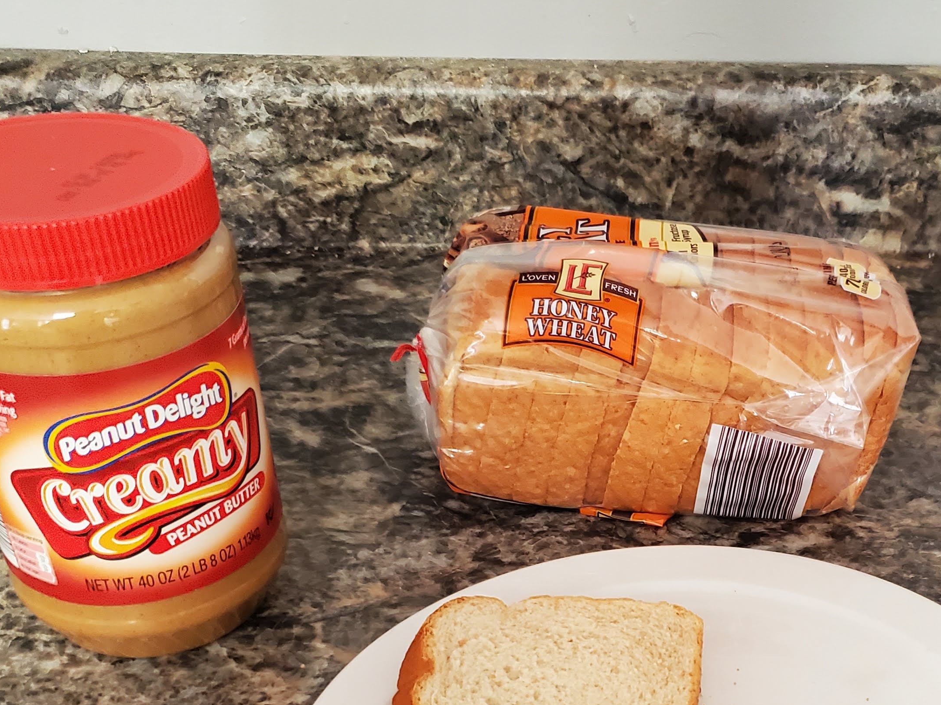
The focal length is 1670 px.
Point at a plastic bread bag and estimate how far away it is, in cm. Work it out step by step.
Pixel: (660, 366)
Opposite edges: (396, 356), (902, 377)
Span in the image = √((902 - 396)² + (377 - 356)²) = 506 px
Physical span ≈ 20.1 cm
Depth = focal length × physical span / span in the image = 1670 × 20.1 / 506 = 66.3 cm
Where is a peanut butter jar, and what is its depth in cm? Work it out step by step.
Pixel: (97, 372)
Opposite edges: (12, 119), (186, 646)
Span in the image = √((186 - 12)² + (646 - 119)²) = 555 px
Physical span ≈ 17.6 cm
Depth = focal length × physical span / span in the image = 1670 × 17.6 / 555 = 53.0 cm
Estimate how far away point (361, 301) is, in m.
0.822
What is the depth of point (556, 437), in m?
0.665
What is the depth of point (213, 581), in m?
0.588
